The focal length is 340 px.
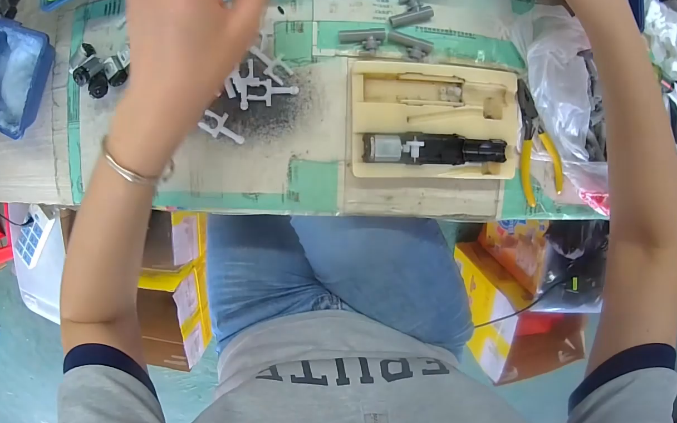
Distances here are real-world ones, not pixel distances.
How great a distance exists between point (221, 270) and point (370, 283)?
0.19 m

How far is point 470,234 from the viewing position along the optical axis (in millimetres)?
1005

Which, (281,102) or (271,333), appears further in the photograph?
(271,333)

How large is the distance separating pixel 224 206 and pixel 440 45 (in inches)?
9.07

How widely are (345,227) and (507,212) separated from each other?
0.508ft

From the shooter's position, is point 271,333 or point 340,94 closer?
point 340,94

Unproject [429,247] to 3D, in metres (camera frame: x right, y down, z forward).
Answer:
(0.097, 0.039, 0.355)

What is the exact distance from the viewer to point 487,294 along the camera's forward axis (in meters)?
0.77

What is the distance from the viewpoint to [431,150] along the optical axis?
0.26 metres

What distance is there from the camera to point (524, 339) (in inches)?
29.59

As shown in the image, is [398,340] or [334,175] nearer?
[334,175]

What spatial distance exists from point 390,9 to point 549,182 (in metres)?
0.22

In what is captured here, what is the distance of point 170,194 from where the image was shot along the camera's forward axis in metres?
0.28

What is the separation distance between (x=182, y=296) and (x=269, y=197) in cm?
48.4

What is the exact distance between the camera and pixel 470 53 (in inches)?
10.03

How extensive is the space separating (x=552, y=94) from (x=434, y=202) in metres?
0.15

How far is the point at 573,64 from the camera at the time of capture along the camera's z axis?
9.02 inches

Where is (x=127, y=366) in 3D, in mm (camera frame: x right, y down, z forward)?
(-162, 123, 209)

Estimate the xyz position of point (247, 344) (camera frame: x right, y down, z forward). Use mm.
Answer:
(-103, 154, 362)

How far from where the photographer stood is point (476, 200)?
291 mm

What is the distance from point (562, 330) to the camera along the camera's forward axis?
801 millimetres
